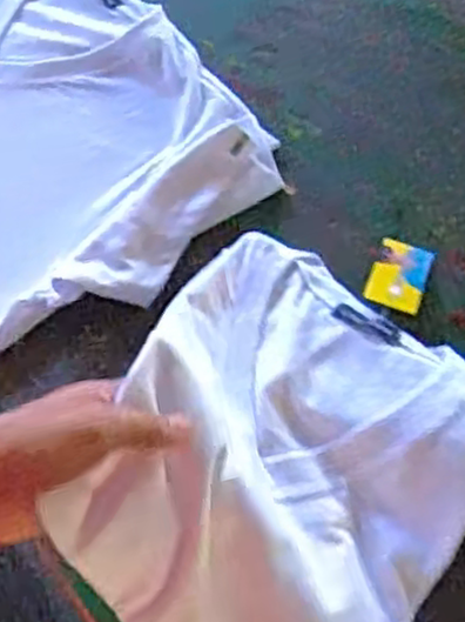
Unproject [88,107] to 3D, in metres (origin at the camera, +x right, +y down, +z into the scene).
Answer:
(-0.132, -0.185, 0.746)

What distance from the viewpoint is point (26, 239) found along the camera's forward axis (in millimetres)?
679

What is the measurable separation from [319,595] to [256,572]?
3.9 centimetres

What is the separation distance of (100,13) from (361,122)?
0.279 meters

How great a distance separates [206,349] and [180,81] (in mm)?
290

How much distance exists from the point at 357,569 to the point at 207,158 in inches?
12.94

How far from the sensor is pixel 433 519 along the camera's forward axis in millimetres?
560

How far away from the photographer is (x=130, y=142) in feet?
2.370

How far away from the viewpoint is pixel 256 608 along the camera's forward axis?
516 millimetres

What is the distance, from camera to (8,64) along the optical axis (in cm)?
76.3

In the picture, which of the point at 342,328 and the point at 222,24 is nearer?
the point at 342,328

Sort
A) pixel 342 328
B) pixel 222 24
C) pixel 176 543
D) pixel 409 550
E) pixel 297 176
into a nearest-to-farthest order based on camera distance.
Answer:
pixel 176 543 → pixel 409 550 → pixel 342 328 → pixel 297 176 → pixel 222 24

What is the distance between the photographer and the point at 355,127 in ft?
2.394

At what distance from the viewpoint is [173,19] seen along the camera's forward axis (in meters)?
0.798

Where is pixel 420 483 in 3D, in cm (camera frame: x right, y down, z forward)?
(11.8, 10.6, 56.6)

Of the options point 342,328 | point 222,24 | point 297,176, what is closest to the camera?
point 342,328

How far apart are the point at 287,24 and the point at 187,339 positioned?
0.369 meters

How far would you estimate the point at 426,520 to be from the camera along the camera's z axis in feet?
1.841

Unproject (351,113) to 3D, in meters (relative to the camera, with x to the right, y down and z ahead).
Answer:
(0.106, -0.174, 0.735)

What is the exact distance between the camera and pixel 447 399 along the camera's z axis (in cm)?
58.5

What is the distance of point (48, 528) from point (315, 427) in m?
0.189

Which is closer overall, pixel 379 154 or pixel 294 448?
pixel 294 448

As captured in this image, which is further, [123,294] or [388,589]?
[123,294]
